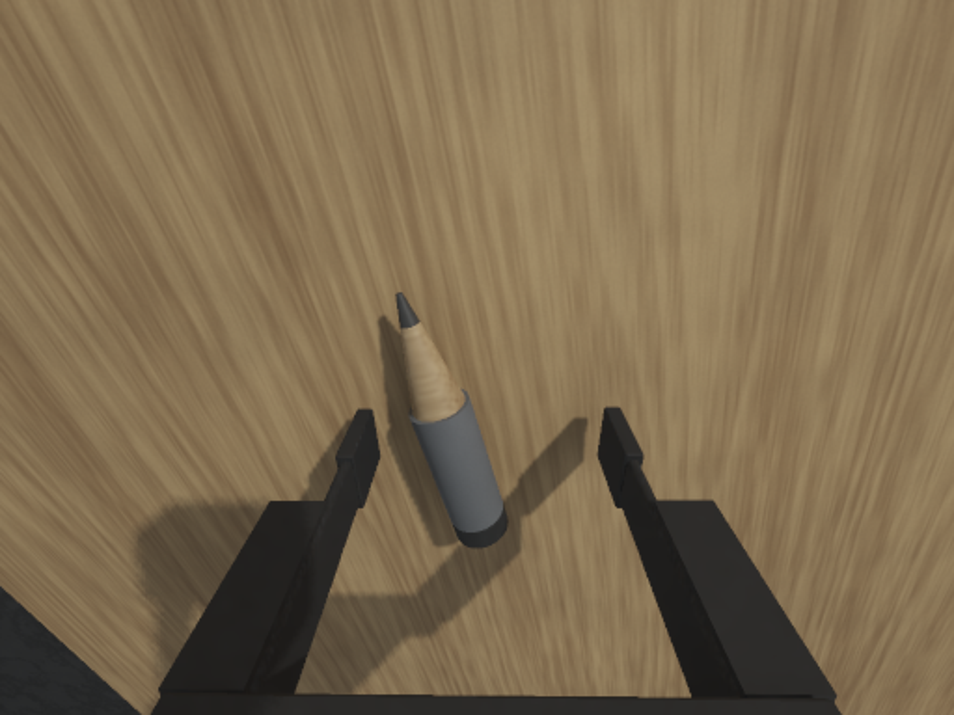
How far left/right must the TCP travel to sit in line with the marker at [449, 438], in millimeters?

Left by 11 mm.

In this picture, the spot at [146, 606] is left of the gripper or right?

Left.

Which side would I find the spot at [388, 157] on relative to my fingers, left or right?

Left.

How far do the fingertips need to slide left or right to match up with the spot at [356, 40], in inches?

Left by 1.2 in.

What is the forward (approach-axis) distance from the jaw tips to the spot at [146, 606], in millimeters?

6 mm.

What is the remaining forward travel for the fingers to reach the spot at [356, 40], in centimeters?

0.9 cm.

